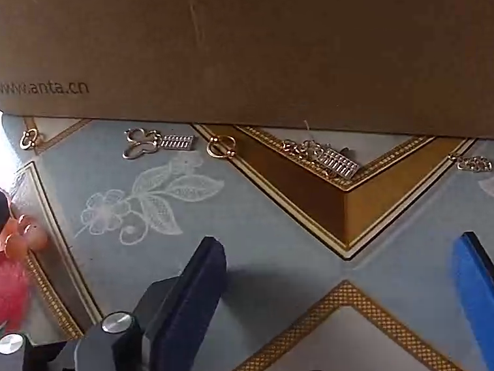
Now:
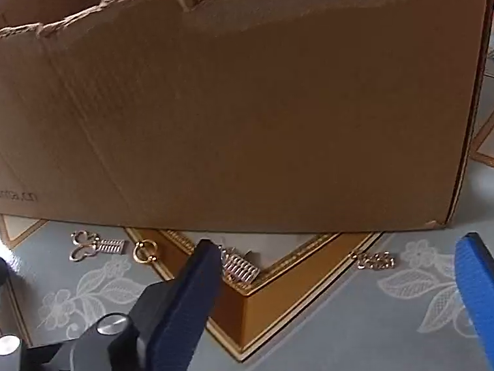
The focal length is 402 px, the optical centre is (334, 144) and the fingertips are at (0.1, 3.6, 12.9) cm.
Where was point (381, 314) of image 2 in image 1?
[486, 213]
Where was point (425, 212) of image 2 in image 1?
out of view
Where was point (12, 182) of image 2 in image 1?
[60, 70]
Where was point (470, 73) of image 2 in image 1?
out of view
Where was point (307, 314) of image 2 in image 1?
[413, 211]
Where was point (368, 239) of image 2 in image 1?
[464, 144]
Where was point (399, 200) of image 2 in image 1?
out of view
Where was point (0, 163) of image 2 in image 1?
[54, 45]
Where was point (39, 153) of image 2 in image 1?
[115, 27]
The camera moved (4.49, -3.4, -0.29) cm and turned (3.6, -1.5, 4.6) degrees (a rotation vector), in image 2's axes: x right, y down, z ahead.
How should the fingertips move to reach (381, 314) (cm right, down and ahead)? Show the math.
Match in image 1: (486, 213)
Lens distortion: noticeable, but triangulation still works here
Without the rotation = (486, 213) rotated by (-3.6, 1.5, -4.6) degrees = (506, 227)
Disparity in x = 506 - 381 = 125 px
Pixels from centre = 506 - 334 = 172 px
Depth = (focal length * move right - pixels from centre * move ahead) / disparity = (402 * 4.49 - 172 * (-0.29)) / 125 = (1804.98 - (-49.88)) / 125 = 1854.86 / 125 = 14.8 cm
Right of the camera ~ 1.8 cm
Down from the camera ~ 6.7 cm
Offset = (right, down, depth) - fingertips = (1.8, 6.7, 14.8) - (0.1, 3.6, 12.9) = (1.7, 3.1, 1.9) cm
Would the fingertips close on that exact spot? no
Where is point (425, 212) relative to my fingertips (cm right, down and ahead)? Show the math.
Match in image 1: out of view, so can't triangulate
Depth ~ 15.7 cm
Right of the camera = (x - centre x) * depth / focal length = (425 - 334) * 15.7 / 402 = 3.6 cm
Down from the camera = (y - centre y) * depth / focal length = (212 - 144) * 15.7 / 402 = 2.7 cm
Offset = (right, down, depth) - fingertips = (3.6, 2.7, 15.7) - (0.1, 3.6, 12.9) = (3.5, -0.9, 2.8) cm
Would the fingertips close on that exact spot? no
